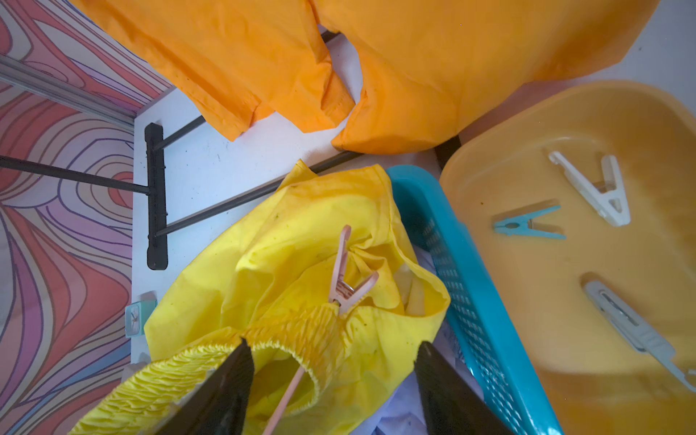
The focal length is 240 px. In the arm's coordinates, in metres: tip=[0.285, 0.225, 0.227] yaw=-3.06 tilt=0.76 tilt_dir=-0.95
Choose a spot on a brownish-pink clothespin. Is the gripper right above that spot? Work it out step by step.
Brownish-pink clothespin: at (344, 295)
Going straight down, the gripper lands at: (388, 317)
Offset right in the image ≈ -0.028 m
Offset up in the image ≈ 0.013 m
Image right, in the arm's axes = (cos(yaw), sin(yaw)) = (cos(-3.06), sin(-3.06)) = (-0.997, -0.082)
Image up, in the arm's axes = (-sin(yaw), cos(yaw)) = (0.082, -0.997)
Move = offset right × image right + offset up × image up = -0.028 × (-0.997, -0.082) + 0.013 × (0.082, -0.997) = (0.029, -0.011) m
Target = tip + move = (0.285, 0.225) + (0.029, -0.011) = (0.314, 0.214) m
Distance to move = √(0.029² + (-0.011)²) = 0.031 m
Lined up (within 0.02 m)? 0.031 ≥ 0.02, so no
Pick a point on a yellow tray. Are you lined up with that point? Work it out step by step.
Yellow tray: at (612, 392)
Going straight down, the gripper lands at: (388, 317)
Offset right in the image ≈ 0.154 m
Offset up in the image ≈ -0.063 m
Image right, in the arm's axes = (cos(yaw), sin(yaw)) = (cos(-3.06), sin(-3.06)) = (-0.997, -0.082)
Image up, in the arm's axes = (-sin(yaw), cos(yaw)) = (0.082, -0.997)
Move = offset right × image right + offset up × image up = 0.154 × (-0.997, -0.082) + (-0.063) × (0.082, -0.997) = (-0.159, 0.050) m
Target = tip + move = (0.285, 0.225) + (-0.159, 0.050) = (0.126, 0.275) m
Distance to move = √((-0.159)² + 0.050²) = 0.167 m
Lined up (within 0.02 m)? 0.167 ≥ 0.02, so no
